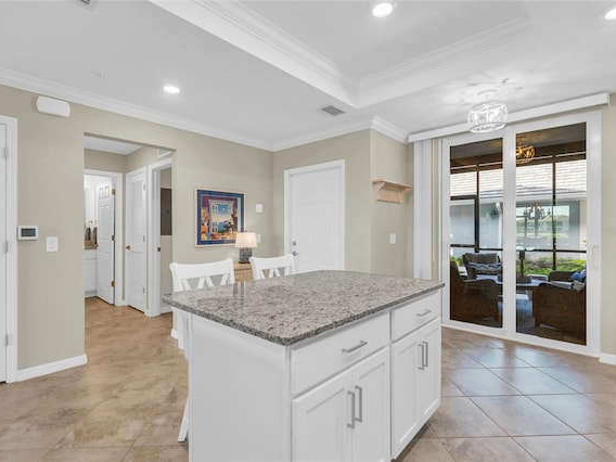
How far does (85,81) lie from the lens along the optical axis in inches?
104

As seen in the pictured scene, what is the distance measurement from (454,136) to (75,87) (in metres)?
4.04

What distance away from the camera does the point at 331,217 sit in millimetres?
4037

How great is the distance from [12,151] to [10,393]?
1.87 m

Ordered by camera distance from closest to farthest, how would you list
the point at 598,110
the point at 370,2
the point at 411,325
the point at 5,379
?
the point at 411,325, the point at 370,2, the point at 5,379, the point at 598,110

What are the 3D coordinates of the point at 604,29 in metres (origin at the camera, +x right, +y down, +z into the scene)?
(1.88, -1.28, 2.09)

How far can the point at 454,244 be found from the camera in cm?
406

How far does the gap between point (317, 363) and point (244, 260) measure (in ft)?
10.2

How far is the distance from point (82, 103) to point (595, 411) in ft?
15.3

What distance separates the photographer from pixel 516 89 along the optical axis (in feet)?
9.62

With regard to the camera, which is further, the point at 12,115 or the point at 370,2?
the point at 12,115

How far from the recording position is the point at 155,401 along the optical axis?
223 centimetres

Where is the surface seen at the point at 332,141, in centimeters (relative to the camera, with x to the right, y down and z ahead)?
(30, -110, 397)

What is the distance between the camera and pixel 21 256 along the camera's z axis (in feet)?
8.44

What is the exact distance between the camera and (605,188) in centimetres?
304

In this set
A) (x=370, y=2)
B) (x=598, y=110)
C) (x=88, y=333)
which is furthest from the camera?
(x=88, y=333)

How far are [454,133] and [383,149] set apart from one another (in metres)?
0.87

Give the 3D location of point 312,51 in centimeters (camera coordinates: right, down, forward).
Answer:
(4, -144, 257)

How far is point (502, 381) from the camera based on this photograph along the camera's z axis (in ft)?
8.57

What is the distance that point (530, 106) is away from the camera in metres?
3.33

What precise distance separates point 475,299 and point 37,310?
4481mm

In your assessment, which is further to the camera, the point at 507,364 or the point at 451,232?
the point at 451,232

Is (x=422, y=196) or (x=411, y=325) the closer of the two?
(x=411, y=325)
